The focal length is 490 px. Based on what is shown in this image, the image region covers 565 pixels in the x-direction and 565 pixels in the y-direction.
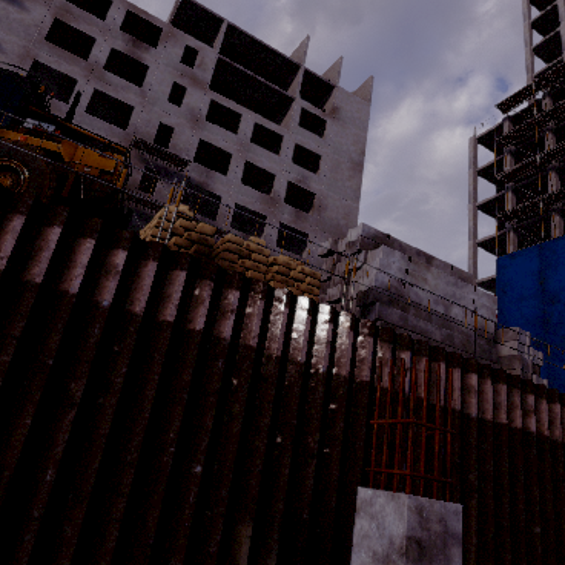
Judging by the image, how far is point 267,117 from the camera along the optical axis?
46.4 m

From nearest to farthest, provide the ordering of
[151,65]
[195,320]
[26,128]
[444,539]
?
[444,539]
[195,320]
[26,128]
[151,65]

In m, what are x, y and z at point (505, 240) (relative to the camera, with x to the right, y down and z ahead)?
(19.83, -3.85, 43.52)

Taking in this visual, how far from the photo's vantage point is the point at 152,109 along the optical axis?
35854mm

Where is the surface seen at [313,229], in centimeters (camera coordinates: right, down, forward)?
(259, -450, 4078)

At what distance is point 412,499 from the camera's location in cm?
383

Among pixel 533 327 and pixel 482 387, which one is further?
pixel 533 327

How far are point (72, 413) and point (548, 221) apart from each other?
4169 cm

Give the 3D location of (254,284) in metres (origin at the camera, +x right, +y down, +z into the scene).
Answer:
(-0.52, 0.02, 8.88)

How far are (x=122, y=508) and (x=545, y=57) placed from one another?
62.1 m

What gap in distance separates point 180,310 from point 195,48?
37259 mm

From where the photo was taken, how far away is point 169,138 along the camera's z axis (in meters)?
38.8

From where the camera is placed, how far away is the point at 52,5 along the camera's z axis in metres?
33.9

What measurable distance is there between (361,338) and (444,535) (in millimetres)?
5993

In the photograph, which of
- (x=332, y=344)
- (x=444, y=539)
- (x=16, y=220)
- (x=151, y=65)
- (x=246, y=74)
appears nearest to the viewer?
(x=444, y=539)

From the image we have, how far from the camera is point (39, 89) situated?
11.1 meters

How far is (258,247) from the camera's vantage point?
1017cm

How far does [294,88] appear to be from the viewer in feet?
148

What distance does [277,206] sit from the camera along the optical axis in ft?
129

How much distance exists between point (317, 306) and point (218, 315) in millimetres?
2080

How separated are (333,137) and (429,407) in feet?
125

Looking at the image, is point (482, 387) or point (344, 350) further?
point (482, 387)

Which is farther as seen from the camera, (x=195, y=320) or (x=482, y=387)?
(x=482, y=387)
